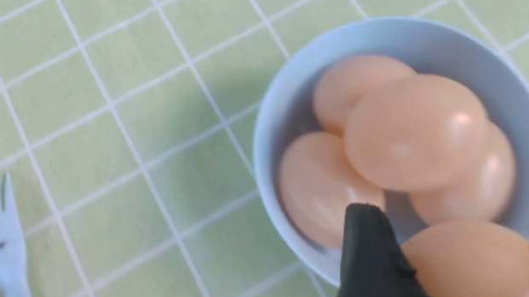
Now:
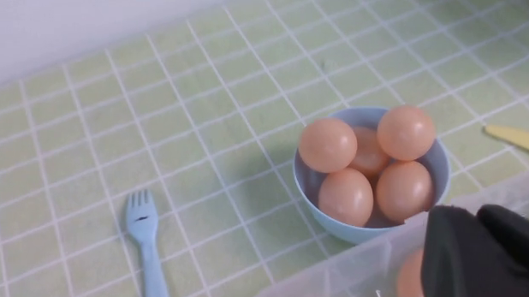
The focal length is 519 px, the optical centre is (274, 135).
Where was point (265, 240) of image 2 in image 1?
[217, 268]
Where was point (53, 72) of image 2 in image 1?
out of view
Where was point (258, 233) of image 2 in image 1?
[205, 255]
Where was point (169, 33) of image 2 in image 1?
out of view
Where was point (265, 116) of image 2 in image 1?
[204, 17]
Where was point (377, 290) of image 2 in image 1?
out of view
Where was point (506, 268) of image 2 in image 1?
on the gripper
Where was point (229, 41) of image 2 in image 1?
out of view
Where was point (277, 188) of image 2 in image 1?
[233, 165]
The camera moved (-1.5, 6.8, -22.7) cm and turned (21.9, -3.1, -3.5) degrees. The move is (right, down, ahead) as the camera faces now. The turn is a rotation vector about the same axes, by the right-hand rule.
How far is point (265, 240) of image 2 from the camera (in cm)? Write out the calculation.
In image 1: (217, 268)
Lens distortion: small
Corrected for the turn = (217, 268) rotated by (-21.9, 3.1, 3.5) degrees = (221, 510)
Parallax in y = 510 - 240 = 270 px
Pixels from centre = 510 - 135 = 375 px
Depth = (focal length · move down - pixels from centre · move ahead) / parallax = (519 · 6.8 - 375 · (-22.7)) / 270 = (3529.2 - (-8512.5)) / 270 = 12041.7 / 270 = 44.6 cm
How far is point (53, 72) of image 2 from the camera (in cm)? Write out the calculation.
In image 1: out of view, so can't triangulate
Depth by eye ≈ 62.3 cm
